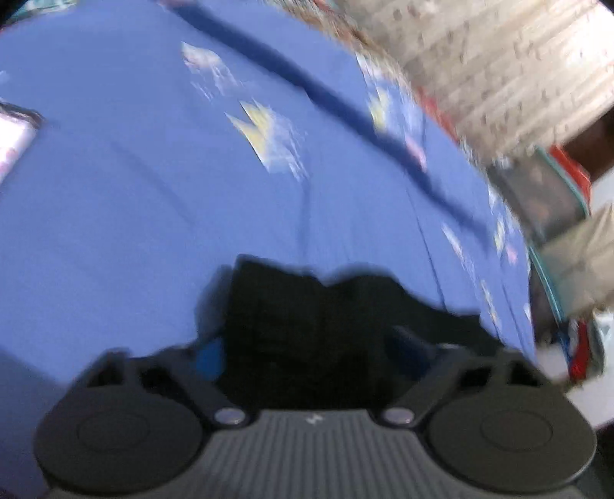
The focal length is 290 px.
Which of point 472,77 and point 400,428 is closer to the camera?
point 400,428

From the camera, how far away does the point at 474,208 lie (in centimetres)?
68.7

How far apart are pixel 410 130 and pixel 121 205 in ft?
1.885

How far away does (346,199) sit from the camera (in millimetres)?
341

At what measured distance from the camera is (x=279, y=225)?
0.233 meters

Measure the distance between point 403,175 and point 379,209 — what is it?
8.46 inches

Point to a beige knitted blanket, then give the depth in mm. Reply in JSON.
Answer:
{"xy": [499, 69], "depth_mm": 916}

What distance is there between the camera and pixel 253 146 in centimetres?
26.2

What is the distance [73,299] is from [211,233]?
102mm

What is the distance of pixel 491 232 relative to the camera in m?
0.746

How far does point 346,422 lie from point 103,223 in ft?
0.530

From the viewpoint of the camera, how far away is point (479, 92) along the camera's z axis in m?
1.054

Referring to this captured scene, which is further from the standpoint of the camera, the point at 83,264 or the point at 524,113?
the point at 524,113

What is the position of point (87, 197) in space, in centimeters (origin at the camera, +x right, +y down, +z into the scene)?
(-13.8, -4.2, 13.0)

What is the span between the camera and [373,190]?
0.419 metres

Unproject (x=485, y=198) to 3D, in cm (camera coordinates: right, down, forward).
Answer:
(52.0, -20.6, 74.8)

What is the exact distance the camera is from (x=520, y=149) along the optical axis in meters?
1.204

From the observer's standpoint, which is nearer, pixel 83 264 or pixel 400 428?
pixel 400 428
